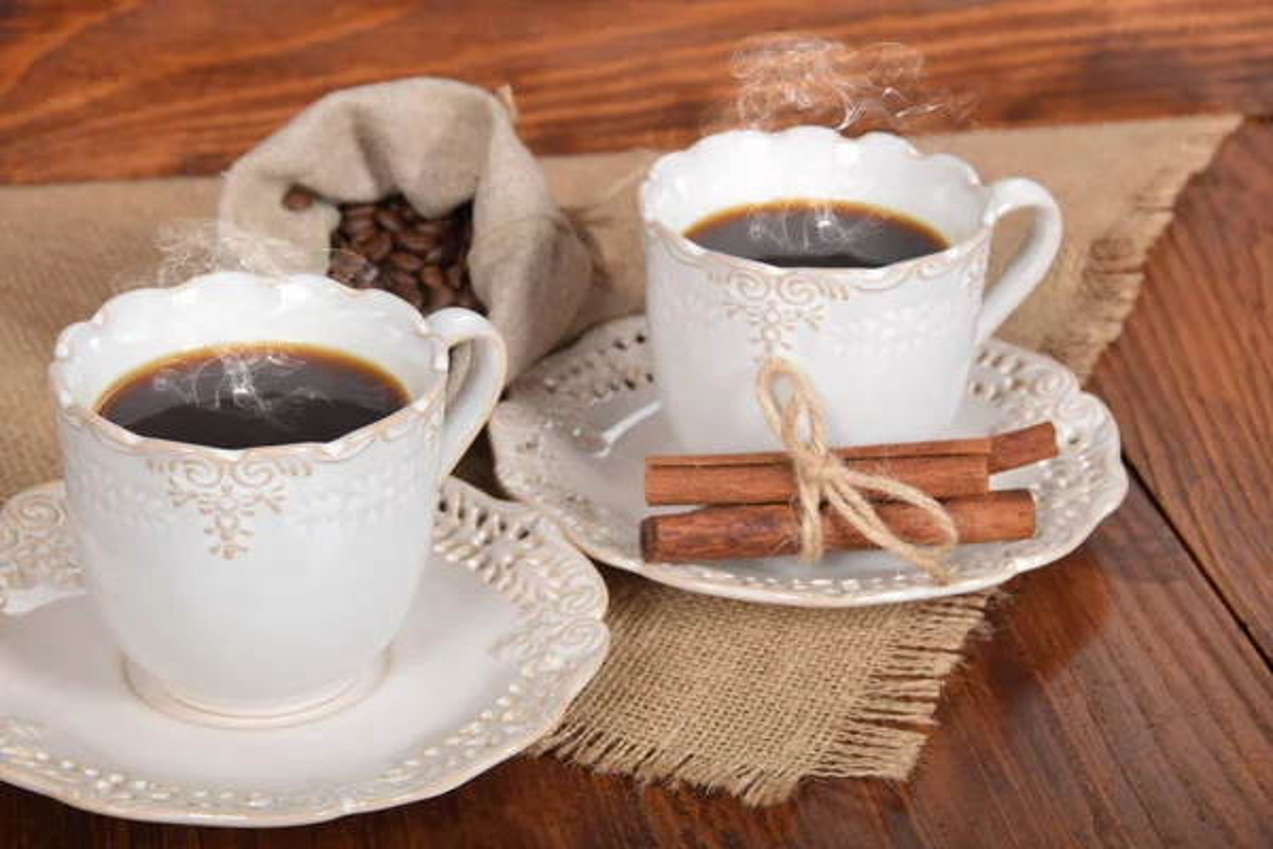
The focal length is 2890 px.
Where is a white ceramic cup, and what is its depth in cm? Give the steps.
Location: (262, 516)
Edge pixels: (164, 707), (359, 291)
Size in the image = sqrt((359 - 164)**2 + (707 - 291)**2) = 459 px
Real size ~ 9.7 cm
Distance from the camera = focal length * real size / size in the image = 2890 * 9.7 / 459 = 61.1 cm
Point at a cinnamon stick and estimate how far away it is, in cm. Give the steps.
Location: (892, 461)
Edge pixels: (646, 487), (1053, 453)
Size in the image = sqrt((1053 - 646)**2 + (487 - 453)**2) = 408 px
Real size ~ 9.7 cm
Distance from the camera = focal length * real size / size in the image = 2890 * 9.7 / 408 = 68.7 cm
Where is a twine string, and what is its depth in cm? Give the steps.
Location: (843, 478)
Edge pixels: (756, 380), (940, 582)
Size in the image = sqrt((940 - 756)**2 + (582 - 380)**2) = 273 px
Real size ~ 6.3 cm
Distance from the camera = focal length * real size / size in the image = 2890 * 6.3 / 273 = 66.7 cm
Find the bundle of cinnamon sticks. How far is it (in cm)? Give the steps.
Location: (773, 487)
Edge pixels: (641, 525), (1053, 453)
Size in the image = sqrt((1053 - 641)**2 + (525 - 453)**2) = 418 px
Real size ~ 9.9 cm
Distance from the camera = focal length * real size / size in the image = 2890 * 9.9 / 418 = 68.4 cm
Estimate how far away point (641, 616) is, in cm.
67.9
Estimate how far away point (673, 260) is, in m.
0.685
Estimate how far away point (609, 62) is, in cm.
92.4
